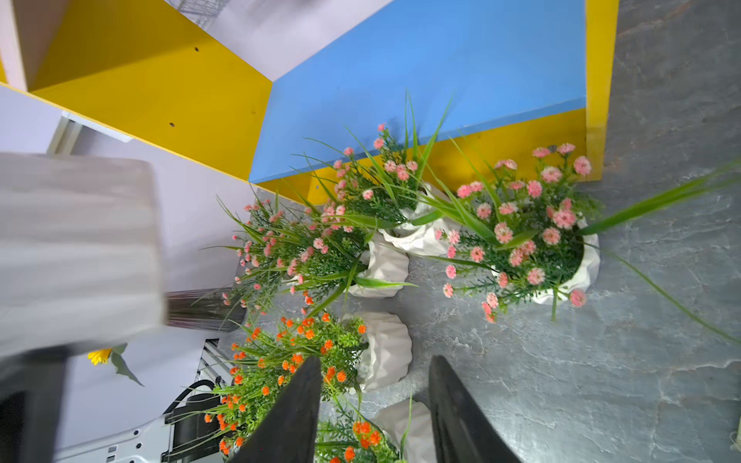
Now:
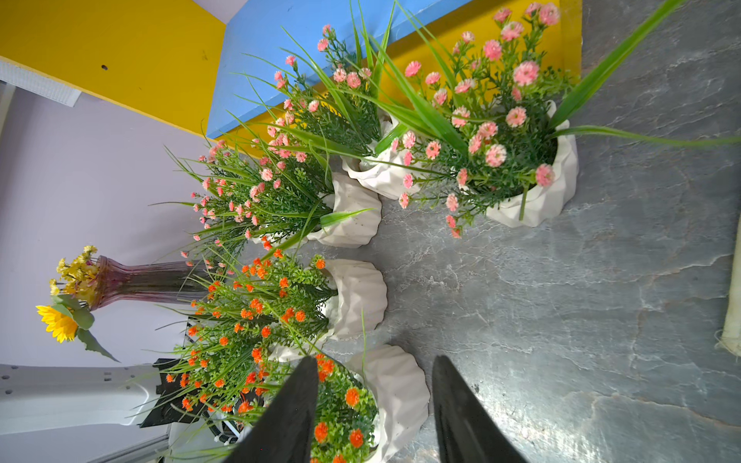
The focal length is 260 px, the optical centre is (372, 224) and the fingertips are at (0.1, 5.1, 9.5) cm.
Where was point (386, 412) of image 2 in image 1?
out of view
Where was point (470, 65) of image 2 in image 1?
[511, 184]
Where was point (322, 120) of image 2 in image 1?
[372, 203]
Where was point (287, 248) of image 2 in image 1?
[327, 305]
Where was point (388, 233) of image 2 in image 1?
[414, 289]
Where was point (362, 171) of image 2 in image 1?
[398, 237]
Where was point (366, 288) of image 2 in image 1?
[395, 344]
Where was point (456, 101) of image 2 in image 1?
[499, 217]
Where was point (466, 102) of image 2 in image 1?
[508, 219]
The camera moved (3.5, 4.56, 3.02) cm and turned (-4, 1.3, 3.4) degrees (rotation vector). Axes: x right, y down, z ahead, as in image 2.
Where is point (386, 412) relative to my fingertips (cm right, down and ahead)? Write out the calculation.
Same point in image 1: out of view, so can't triangulate
Depth by eye ≈ 22.9 cm
Right of the camera ≈ 1.2 cm
Down from the camera ≈ 15.5 cm
Offset = (right, down, depth) − fingertips = (1.2, 15.5, 22.9) − (0.1, 5.1, 9.5) = (1.1, 10.4, 13.4) cm
Between the fingers? no
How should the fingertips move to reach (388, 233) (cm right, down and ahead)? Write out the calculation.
Same point in image 1: (414, 289)
Lens distortion: small, but non-square pixels can throw off triangulation
Depth by eye ≈ 34.9 cm
Right of the camera = (x − centre x) × depth / focal length = (388 − 372) × 34.9 / 260 = 2.1 cm
Down from the camera = (y − centre y) × depth / focal length = (233 − 224) × 34.9 / 260 = 1.2 cm
Offset = (right, down, depth) − fingertips = (2.1, 1.2, 34.9) − (0.1, 5.1, 9.5) = (2.0, -3.9, 25.4) cm
Between the fingers? no
